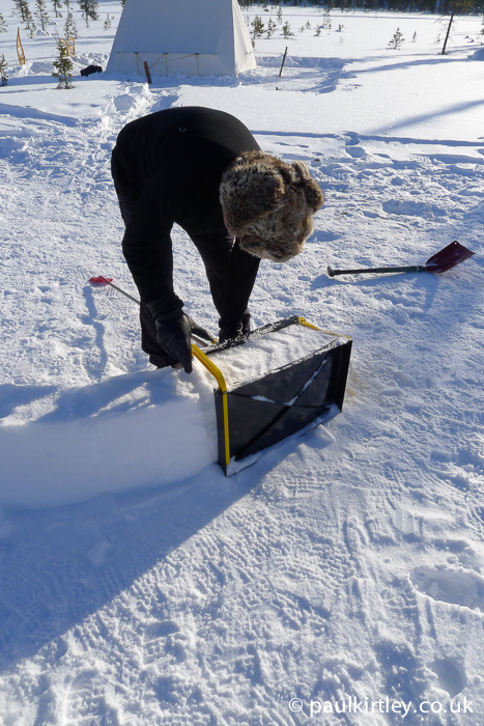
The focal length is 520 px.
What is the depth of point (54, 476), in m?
1.52
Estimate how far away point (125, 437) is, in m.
1.55
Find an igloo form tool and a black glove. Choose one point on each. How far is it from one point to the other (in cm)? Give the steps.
Igloo form tool: at (276, 396), depth ~ 160.0 cm
Black glove: at (178, 336), depth ~ 155.2 cm
Gap in the image plane ~ 34.5 cm
Depth gap = 160.0 - 155.2 = 4.8 cm
Straight-line distance = sqrt(gap in the image plane**2 + depth gap**2) = sqrt(34.5**2 + 4.8**2) = 34.8 cm
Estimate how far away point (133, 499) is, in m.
1.56
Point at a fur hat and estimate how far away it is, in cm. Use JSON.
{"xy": [269, 204], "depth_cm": 128.8}
